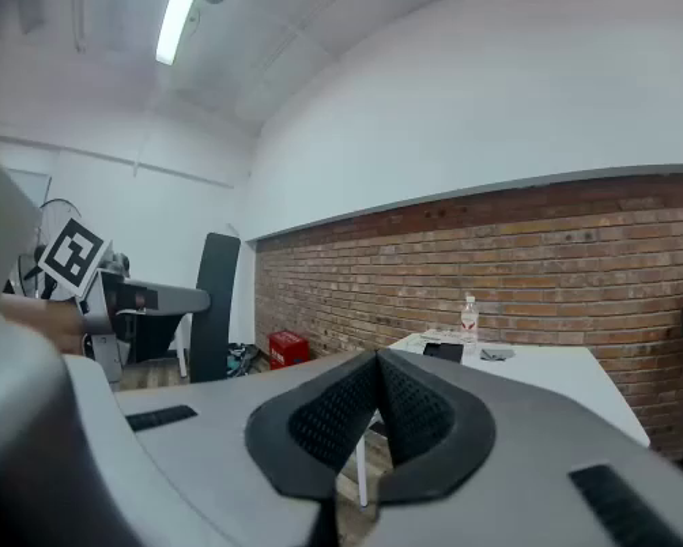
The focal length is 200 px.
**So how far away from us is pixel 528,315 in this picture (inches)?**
25.0 inches

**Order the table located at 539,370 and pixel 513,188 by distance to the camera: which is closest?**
the table located at 539,370

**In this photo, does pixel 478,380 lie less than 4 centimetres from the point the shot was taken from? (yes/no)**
no

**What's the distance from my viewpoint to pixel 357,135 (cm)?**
117.7 centimetres

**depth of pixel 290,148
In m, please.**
1.862 metres

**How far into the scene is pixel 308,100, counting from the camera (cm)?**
172.6 centimetres

